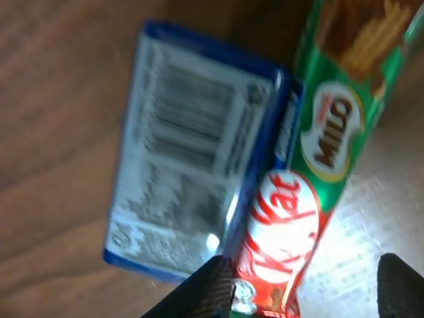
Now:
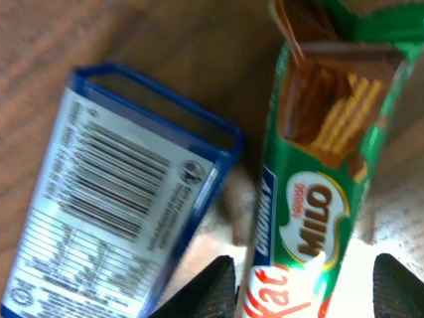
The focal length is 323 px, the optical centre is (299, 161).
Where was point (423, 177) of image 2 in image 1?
[423, 105]
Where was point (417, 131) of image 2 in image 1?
[419, 61]
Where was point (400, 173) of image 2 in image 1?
[403, 101]
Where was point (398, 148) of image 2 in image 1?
[402, 77]
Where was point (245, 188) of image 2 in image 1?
hidden
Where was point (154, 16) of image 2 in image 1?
out of view
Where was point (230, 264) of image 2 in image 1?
on the gripper
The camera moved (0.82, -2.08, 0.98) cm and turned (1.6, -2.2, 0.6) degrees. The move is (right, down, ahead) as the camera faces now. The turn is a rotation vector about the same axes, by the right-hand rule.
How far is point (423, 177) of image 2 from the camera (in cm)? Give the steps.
Same point in image 1: (423, 105)
Lens distortion: small
With the camera's turn undone = (423, 105) rotated by (-1.6, 2.2, -0.6) degrees = (436, 112)
Parallax in y = 112 - 177 = -65 px
Pixels from centre = 112 - 161 = -49 px
Depth = (focal length * move down - pixels from centre * move ahead) / parallax = (323 * (-2.08) - (-49) * 0.98) / (-65) = (-671.84 - (-48.02)) / (-65) = -623.82 / (-65) = 9.6 cm
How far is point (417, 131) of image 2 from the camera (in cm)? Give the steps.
Same point in image 1: (419, 61)
Lens distortion: small
With the camera's turn undone = (419, 61) rotated by (-1.6, 2.2, -0.6) degrees = (431, 68)
Parallax in y = 68 - 131 = -63 px
Pixels from centre = 68 - 161 = -93 px
Depth = (focal length * move down - pixels from centre * move ahead) / parallax = (323 * (-2.08) - (-93) * 0.98) / (-63) = (-671.84 - (-91.14)) / (-63) = -580.7 / (-63) = 9.2 cm
